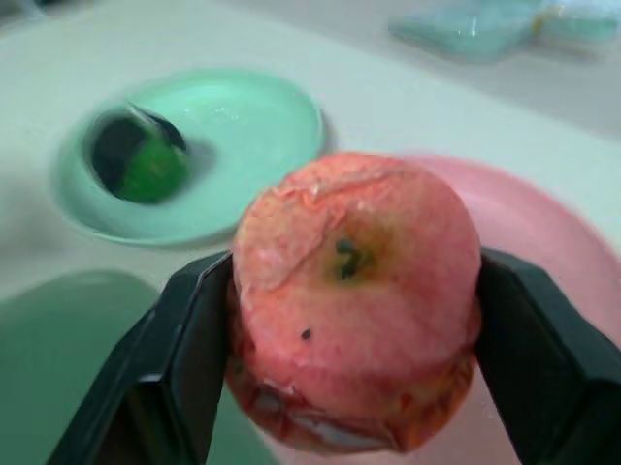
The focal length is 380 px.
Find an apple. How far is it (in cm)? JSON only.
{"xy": [354, 312], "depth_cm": 7.0}
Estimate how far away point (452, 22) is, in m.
0.38
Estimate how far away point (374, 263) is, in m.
0.08
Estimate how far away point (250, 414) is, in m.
0.08
